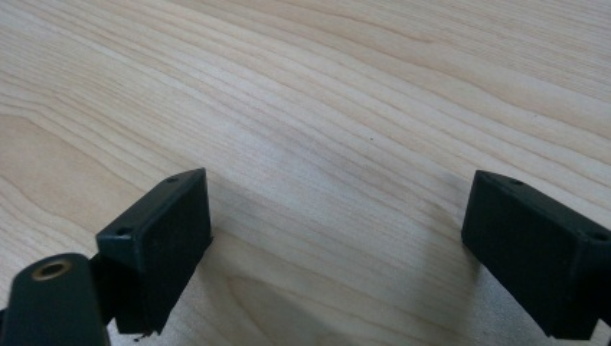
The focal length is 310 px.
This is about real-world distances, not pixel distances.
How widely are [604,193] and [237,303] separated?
0.13m

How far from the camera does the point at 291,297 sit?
0.301 feet

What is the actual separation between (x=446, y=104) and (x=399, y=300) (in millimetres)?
78

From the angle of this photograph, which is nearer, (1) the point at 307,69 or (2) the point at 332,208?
(2) the point at 332,208

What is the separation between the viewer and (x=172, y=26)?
5.78 inches

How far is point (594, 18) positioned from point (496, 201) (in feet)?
0.46

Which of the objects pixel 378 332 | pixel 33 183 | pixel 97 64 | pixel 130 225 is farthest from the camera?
pixel 97 64

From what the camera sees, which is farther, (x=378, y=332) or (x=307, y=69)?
(x=307, y=69)

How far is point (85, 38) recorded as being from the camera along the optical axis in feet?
0.47

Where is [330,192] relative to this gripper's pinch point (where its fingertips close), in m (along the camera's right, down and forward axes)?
(0.000, 0.000, -0.005)

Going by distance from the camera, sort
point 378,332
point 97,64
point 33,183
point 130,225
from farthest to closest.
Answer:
point 97,64
point 33,183
point 378,332
point 130,225

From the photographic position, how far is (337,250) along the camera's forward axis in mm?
98

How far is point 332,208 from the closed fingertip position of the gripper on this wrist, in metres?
0.01

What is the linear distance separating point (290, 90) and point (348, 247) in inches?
2.65

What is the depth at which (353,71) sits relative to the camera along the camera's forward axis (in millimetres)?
133

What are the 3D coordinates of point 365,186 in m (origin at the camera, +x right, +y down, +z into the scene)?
(0.021, 0.005, 0.108)

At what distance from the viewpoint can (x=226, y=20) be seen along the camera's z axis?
149 mm

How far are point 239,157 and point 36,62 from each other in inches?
4.17

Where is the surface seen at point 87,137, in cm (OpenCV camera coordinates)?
(-8.3, -1.3, 11.8)

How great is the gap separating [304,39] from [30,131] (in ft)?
0.38

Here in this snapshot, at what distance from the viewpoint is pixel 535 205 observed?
6.7 centimetres

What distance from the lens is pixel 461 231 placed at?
0.329ft

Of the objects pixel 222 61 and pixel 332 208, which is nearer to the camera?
pixel 332 208

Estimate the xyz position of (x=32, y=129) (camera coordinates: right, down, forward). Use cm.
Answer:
(-10.5, -1.7, 12.0)

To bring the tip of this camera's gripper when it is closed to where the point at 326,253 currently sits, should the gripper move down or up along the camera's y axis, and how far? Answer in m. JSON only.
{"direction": "down", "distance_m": 0.018}

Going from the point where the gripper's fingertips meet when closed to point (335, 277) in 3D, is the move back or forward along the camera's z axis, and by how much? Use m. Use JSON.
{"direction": "back", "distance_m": 0.018}

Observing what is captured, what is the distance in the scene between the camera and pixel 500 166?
4.39 inches
